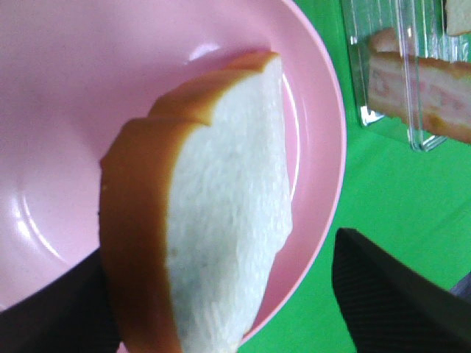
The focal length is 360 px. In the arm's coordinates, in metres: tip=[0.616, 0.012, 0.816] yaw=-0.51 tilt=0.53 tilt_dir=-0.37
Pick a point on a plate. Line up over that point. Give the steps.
Plate: at (87, 65)
Going straight down, the gripper lands at: (155, 183)
Offset right in the image ≈ -0.027 m
Offset up in the image ≈ 0.058 m
Image right, in the arm's axes = (cos(yaw), sin(yaw)) = (cos(-0.51), sin(-0.51)) = (0.873, -0.488)
Image up, in the arm's axes = (-sin(yaw), cos(yaw)) = (0.488, 0.873)
Move = offset right × image right + offset up × image up = -0.027 × (0.873, -0.488) + 0.058 × (0.488, 0.873) = (0.005, 0.064) m
Goal = tip + move = (0.616, 0.012) + (0.005, 0.064) = (0.621, 0.076) m
Distance to move = √(0.005² + 0.064²) = 0.064 m
Lined up before moving (within 0.02 m)? 0.064 ≥ 0.02, so no
